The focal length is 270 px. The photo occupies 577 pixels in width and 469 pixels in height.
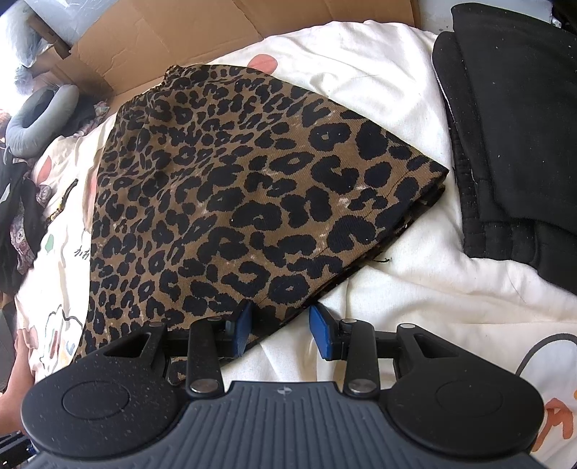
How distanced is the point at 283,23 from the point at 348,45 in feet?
0.471

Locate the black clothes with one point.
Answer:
(519, 118)

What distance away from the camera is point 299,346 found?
14.5 centimetres

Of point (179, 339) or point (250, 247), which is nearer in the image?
point (179, 339)

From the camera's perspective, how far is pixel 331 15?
0.819 ft

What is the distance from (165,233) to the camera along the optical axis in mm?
203

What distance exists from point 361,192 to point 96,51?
0.691 m

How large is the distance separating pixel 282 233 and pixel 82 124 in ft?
2.253

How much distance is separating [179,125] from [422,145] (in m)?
0.246

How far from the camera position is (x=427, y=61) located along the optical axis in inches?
6.75

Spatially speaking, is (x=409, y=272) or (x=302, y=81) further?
(x=302, y=81)

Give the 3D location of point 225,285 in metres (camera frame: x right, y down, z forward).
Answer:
(-0.038, 0.028, 0.167)

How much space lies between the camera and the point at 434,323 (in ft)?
0.398

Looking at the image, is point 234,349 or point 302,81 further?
point 302,81

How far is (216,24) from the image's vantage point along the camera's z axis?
0.305 metres

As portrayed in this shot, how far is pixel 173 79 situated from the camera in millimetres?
286

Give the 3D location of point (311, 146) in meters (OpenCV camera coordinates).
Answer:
(0.019, -0.066, 0.178)

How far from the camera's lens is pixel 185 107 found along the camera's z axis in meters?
0.258
